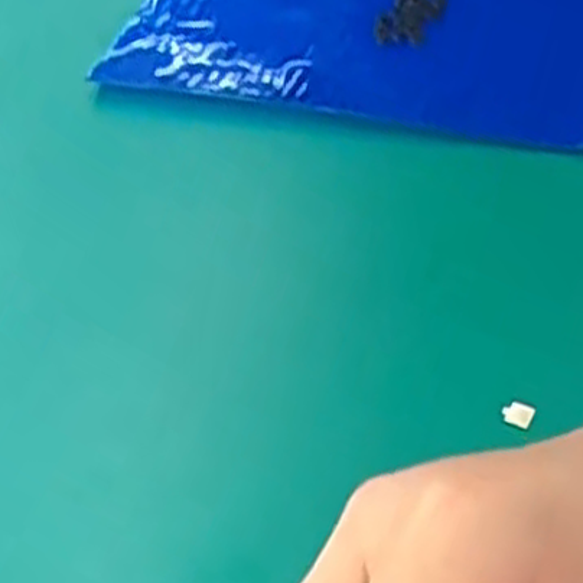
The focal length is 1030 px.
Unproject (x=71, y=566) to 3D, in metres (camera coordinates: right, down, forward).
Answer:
(-0.069, 0.087, 0.331)

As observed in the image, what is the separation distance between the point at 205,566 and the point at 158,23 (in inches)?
11.00

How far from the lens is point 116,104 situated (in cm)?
47.5

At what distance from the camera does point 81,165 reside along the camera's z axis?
0.46m

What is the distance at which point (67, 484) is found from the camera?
0.35m

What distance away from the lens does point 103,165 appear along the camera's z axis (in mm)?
454

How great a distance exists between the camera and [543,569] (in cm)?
14.9

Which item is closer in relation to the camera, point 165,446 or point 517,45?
point 165,446

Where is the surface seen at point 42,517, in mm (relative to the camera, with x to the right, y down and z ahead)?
(-80, 74, 345)

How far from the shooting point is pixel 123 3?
532 mm

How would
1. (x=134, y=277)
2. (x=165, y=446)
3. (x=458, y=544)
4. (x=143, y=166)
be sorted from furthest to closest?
1. (x=143, y=166)
2. (x=134, y=277)
3. (x=165, y=446)
4. (x=458, y=544)

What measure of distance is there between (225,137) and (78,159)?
0.201 feet

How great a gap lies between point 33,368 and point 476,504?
0.26 m

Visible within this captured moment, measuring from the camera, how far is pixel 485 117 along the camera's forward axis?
42.7 cm

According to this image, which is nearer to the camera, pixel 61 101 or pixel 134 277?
pixel 134 277

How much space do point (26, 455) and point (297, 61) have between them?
212 mm

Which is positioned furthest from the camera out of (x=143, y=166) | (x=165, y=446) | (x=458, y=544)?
(x=143, y=166)

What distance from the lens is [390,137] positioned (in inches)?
16.98

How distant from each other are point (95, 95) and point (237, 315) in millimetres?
142

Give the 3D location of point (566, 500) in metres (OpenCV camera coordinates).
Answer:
(0.043, 0.033, 0.156)

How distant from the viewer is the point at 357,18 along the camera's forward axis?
48.0 centimetres

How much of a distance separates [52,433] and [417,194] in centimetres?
17.0

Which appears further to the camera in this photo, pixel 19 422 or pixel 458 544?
pixel 19 422
